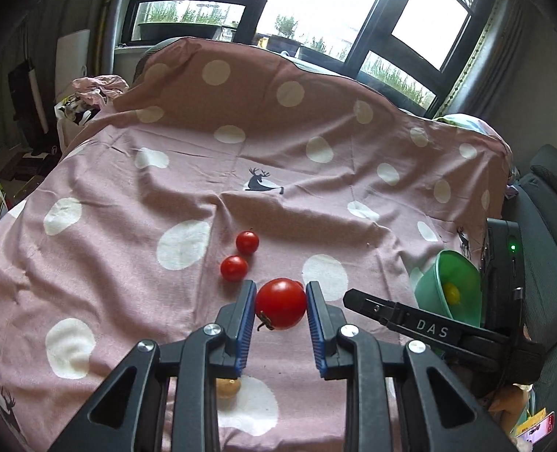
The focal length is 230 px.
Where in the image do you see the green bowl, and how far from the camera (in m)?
(429, 285), 0.244 m

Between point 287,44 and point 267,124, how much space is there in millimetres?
852

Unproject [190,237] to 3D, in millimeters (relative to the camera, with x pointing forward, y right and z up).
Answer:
(228, -94, -12)

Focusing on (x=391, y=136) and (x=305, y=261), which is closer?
(x=305, y=261)

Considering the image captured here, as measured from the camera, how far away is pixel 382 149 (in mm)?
516

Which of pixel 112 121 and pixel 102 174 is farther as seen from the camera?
pixel 112 121

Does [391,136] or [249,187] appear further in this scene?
[391,136]

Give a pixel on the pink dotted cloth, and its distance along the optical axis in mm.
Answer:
(136, 183), 275 mm

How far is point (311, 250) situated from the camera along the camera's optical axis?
30.1cm

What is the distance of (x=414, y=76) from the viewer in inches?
36.05

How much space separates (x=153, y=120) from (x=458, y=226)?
32.62 inches

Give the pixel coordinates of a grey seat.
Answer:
[550, 248]

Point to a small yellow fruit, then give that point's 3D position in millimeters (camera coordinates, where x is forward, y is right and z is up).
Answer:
(228, 387), at (142, -41, -128)

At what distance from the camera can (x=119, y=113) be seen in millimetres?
340

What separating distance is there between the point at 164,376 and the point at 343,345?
68 millimetres

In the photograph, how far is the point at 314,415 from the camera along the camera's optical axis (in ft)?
0.506

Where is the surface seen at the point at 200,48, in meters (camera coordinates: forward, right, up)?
(0.391, -0.190, 0.427)

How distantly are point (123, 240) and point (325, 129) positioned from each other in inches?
17.88

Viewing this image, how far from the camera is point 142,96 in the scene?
37.8 centimetres

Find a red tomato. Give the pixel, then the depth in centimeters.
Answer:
[280, 303], 11.2 centimeters

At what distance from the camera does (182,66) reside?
0.392m

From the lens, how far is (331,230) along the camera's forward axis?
1.029ft
